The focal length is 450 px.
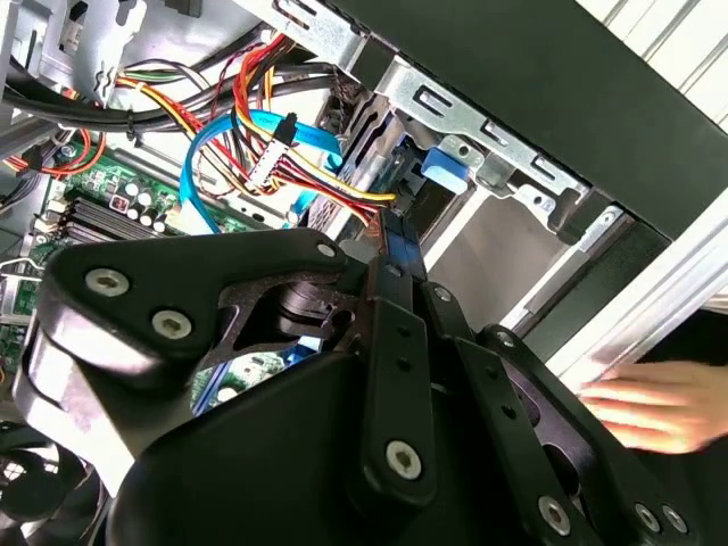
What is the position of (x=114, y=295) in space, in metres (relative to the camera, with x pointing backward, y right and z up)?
(-0.070, -0.039, -0.004)

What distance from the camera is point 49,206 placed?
279 mm

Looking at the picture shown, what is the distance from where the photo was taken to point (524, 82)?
13.0 cm

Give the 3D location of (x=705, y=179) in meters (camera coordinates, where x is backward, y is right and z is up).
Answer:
(-0.149, 0.115, 0.031)

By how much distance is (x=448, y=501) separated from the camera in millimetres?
70

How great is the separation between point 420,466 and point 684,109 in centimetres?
14.0

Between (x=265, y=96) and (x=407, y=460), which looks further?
(x=265, y=96)

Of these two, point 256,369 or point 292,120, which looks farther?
point 256,369

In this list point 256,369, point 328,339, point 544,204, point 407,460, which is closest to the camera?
point 407,460

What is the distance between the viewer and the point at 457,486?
2.90 inches

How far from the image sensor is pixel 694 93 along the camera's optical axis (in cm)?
30.9

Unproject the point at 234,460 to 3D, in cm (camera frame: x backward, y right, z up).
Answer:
(-6.1, -1.7, -2.6)

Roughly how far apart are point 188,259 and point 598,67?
0.409ft

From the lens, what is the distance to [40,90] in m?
0.201

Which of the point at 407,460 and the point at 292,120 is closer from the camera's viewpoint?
the point at 407,460

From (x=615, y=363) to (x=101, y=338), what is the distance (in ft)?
1.562

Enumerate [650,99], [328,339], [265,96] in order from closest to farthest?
1. [328,339]
2. [650,99]
3. [265,96]

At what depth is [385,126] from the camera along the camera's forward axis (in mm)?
189

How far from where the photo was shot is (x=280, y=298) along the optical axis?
108 millimetres

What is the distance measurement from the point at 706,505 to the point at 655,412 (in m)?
0.231

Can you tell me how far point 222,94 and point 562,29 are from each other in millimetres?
167

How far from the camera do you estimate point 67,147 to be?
0.279 meters

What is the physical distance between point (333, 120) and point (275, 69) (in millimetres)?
59
